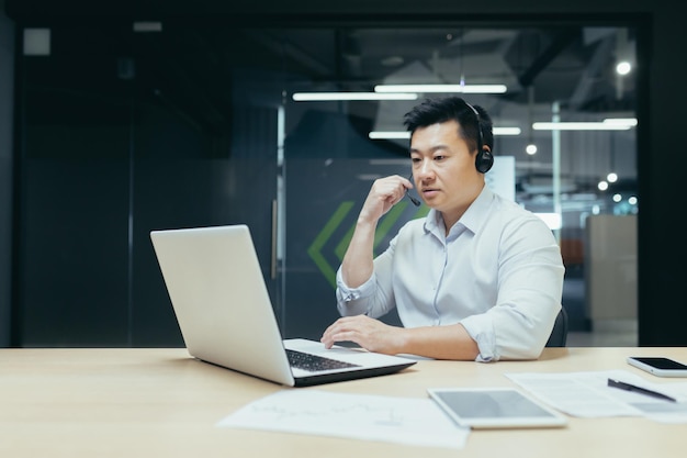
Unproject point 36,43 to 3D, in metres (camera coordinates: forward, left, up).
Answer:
(4.36, 2.09, 1.26)

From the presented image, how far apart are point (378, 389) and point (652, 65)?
146 inches

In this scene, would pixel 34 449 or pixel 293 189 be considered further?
pixel 293 189

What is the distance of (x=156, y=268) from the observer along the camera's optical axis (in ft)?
14.2

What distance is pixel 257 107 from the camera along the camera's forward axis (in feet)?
14.1

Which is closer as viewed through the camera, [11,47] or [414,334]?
[414,334]

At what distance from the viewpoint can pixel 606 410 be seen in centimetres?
98

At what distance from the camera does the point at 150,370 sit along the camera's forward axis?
1.37m

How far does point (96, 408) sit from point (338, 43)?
3.61m

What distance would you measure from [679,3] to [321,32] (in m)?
2.28

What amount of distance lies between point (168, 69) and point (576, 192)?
9.33 ft

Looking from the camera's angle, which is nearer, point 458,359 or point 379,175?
point 458,359

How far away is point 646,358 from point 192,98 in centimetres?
353

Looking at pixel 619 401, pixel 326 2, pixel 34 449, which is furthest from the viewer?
pixel 326 2

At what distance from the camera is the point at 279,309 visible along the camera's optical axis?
429cm

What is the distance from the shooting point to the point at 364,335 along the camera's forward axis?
1.48 meters

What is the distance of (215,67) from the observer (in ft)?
14.1

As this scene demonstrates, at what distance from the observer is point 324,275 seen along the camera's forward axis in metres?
4.29

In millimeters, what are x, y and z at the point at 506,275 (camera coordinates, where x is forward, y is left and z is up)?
(1736, -442, -125)

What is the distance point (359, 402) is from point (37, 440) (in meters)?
0.47

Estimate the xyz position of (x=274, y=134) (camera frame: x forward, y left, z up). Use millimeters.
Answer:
(4277, 458, 631)

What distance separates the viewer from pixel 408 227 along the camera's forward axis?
2158 millimetres

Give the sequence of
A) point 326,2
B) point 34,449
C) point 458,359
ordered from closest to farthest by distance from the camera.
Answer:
1. point 34,449
2. point 458,359
3. point 326,2
